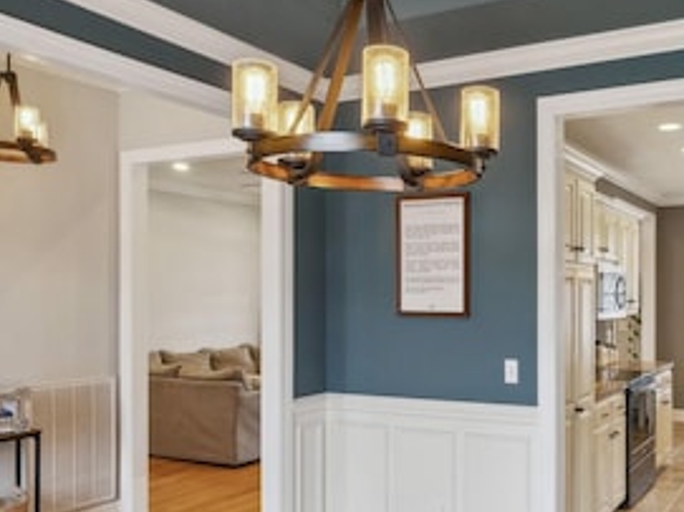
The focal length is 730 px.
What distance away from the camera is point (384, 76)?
69.6 inches

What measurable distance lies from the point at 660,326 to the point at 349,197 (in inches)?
232

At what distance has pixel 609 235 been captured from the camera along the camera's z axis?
5.76 m

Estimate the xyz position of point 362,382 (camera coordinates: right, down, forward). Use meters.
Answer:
(0.12, 0.69, 3.99)

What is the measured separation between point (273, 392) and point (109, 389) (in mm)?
1816

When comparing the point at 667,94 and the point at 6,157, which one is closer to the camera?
the point at 667,94

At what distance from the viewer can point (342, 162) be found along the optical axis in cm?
415

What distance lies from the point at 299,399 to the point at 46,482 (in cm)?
194

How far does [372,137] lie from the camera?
1.80 metres

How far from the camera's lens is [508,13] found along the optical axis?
3.06m

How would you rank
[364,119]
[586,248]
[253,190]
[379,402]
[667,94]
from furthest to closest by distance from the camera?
[253,190], [586,248], [379,402], [667,94], [364,119]

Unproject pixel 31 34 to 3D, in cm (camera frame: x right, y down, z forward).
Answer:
(-103, -76, 301)

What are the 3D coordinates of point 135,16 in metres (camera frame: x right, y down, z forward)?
(-0.77, -0.94, 3.31)

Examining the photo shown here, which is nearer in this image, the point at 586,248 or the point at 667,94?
the point at 667,94

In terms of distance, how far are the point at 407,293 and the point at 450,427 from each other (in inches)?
28.6

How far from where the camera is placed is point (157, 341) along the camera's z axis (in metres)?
8.66

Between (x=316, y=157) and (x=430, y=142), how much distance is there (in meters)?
0.45

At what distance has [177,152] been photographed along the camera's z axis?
4.90 metres

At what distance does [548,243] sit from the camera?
11.1ft

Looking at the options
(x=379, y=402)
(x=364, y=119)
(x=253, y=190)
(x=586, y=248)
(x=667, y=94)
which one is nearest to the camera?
(x=364, y=119)

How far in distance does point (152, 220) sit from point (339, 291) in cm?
509

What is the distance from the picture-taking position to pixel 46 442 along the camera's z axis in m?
4.91

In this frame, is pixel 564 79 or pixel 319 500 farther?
pixel 319 500
